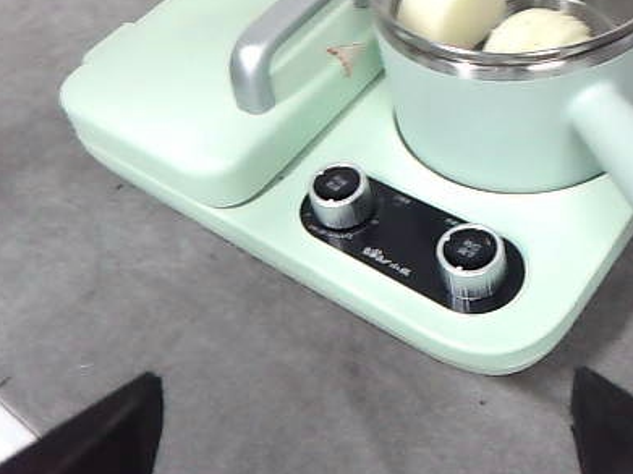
Q: lateral offset of the smooth cream bun at (450,0) from the end effector's fingertips. I need it in cm. Return JSON. Count right as positive.
Answer:
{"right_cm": 4.6}
Is the tool tip left of the ridged bun at (539,31)? Return JSON.
Answer:
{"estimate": true}
Would moving the gripper 70 centimetres in its pointing direction leave it still before the smooth cream bun at (450,0)? Return JSON.
Answer:
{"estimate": false}
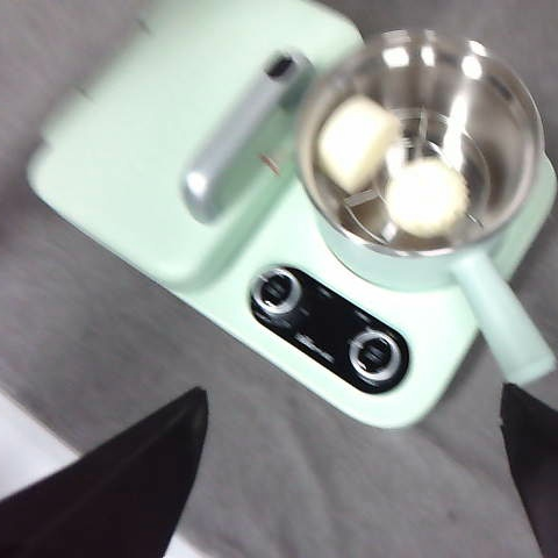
Q: lateral offset of the pleated dome at (427,197) from the end effector's fingertips. I need it in cm. Return JSON. Use signs: + is right.
Answer:
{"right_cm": 4.8}
Is the tool tip left of the steamer at (420,145)? Return JSON.
Answer:
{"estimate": true}
Would moving the gripper 57 centimetres in its pointing direction leave it still before the pleated dome at (427,197)? Return JSON.
Answer:
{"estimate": false}
